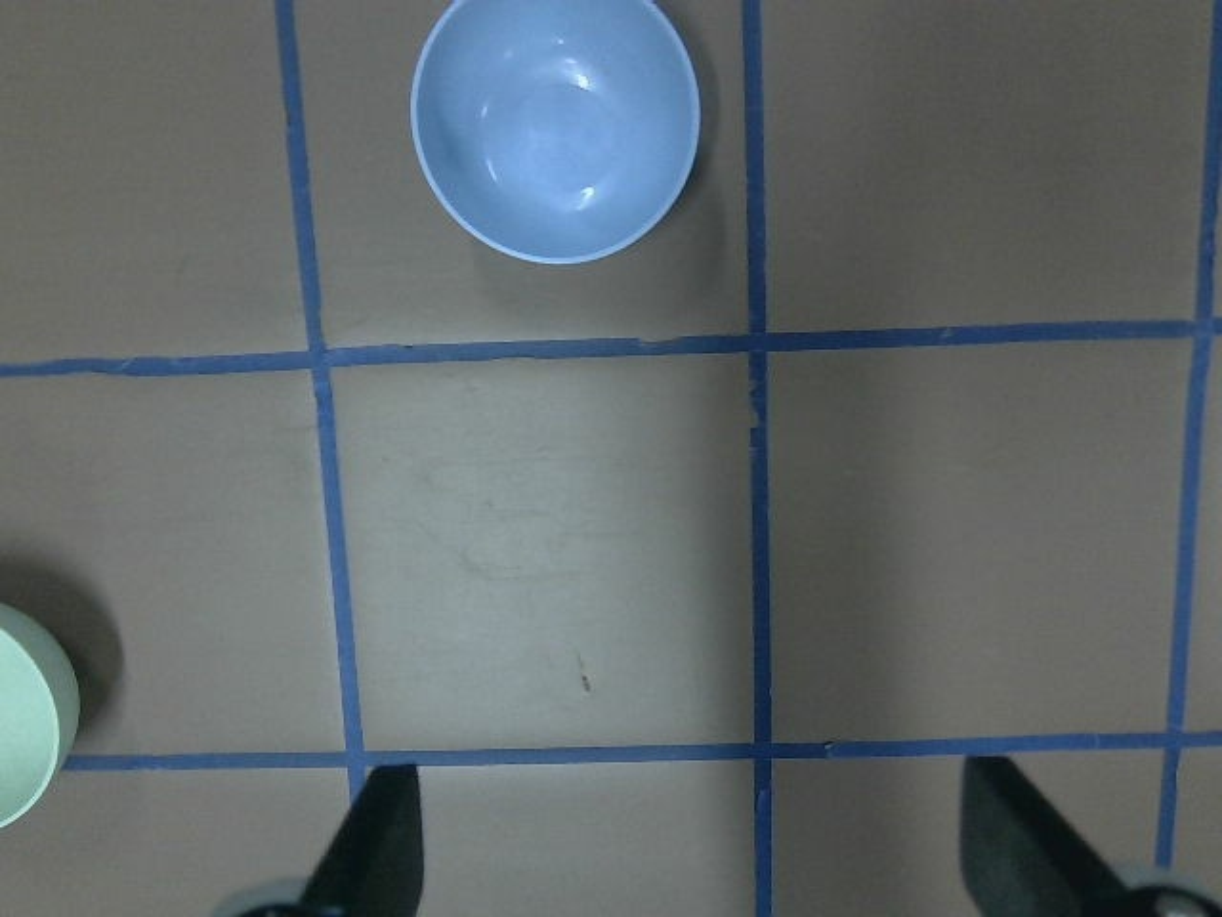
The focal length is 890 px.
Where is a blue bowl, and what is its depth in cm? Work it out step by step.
Position in the image: (554, 106)
Edge pixels: (413, 131), (697, 131)
Apparent span = 697 - 413 = 284 px
Physical span: about 13.3 cm
Depth = focal length * physical span / apparent span = 890 * 13.3 / 284 = 41.7 cm
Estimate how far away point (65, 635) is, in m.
0.518
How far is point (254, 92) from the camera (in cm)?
46.6
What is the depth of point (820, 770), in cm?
52.5
